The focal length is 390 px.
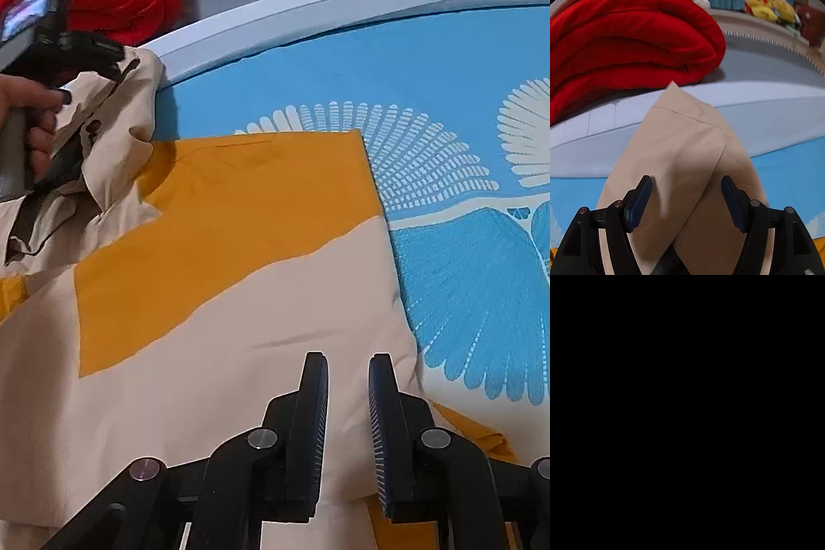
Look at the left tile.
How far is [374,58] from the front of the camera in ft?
1.267

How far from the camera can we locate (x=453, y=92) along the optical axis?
332 millimetres

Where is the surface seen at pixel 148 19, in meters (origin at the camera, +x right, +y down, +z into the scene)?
(-0.219, -0.392, 0.488)

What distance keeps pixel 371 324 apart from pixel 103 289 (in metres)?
0.197

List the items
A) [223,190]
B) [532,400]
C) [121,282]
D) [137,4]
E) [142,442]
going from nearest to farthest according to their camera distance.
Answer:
1. [532,400]
2. [142,442]
3. [121,282]
4. [223,190]
5. [137,4]

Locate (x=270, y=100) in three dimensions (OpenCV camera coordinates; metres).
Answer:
(-0.010, -0.184, 0.384)

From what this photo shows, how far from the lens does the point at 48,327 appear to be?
0.891ft

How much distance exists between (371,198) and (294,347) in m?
0.117

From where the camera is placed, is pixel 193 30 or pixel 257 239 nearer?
pixel 257 239

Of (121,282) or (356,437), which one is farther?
(121,282)

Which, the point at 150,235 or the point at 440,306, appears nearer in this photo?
the point at 440,306

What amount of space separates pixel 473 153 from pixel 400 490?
0.307 meters

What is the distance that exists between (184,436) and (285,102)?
0.325 meters

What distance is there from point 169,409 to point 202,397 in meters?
0.027

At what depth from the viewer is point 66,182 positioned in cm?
35.7

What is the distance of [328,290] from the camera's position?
0.228 metres

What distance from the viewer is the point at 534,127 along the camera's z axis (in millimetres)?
288

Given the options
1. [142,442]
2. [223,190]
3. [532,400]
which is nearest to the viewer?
[532,400]

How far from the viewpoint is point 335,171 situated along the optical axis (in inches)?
11.35

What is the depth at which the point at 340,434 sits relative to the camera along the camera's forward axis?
19.7cm

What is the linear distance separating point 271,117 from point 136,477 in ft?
1.184

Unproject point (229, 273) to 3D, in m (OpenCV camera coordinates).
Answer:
(-0.030, -0.001, 0.253)

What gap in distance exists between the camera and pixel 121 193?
318mm
